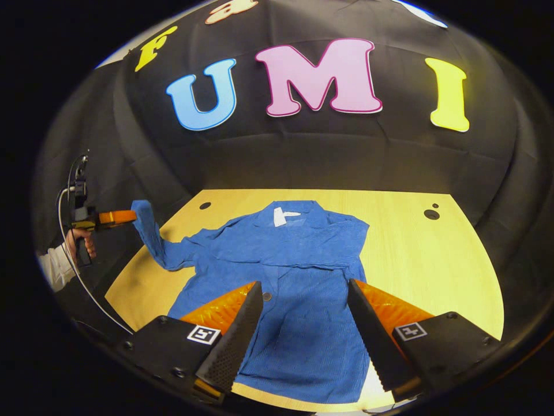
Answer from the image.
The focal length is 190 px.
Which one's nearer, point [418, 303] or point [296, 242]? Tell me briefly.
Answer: Should be point [418, 303].
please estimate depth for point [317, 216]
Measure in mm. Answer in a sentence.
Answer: It's roughly 538 millimeters from the lens.
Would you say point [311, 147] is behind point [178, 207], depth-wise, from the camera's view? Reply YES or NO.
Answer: NO
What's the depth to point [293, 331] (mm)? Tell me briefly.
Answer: Depth: 258 millimeters.
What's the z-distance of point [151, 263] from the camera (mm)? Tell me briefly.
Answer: 514 millimeters or so.
